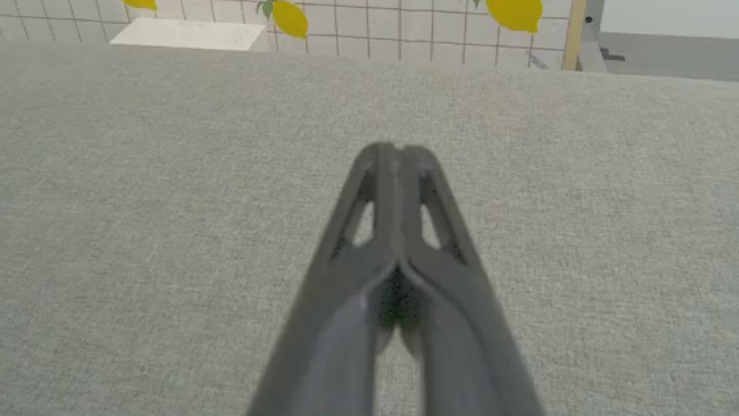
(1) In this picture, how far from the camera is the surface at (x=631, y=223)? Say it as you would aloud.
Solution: three hundred eight millimetres
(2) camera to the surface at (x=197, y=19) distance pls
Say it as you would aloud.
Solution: one thousand eleven millimetres
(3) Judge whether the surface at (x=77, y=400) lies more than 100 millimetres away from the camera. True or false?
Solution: true
